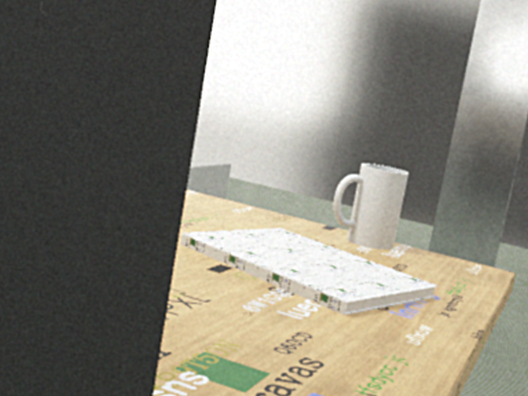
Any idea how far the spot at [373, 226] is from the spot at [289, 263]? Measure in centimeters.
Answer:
24.6
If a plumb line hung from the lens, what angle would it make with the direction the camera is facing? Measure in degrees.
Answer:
80
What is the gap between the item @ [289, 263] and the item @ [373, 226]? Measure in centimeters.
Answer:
8.5
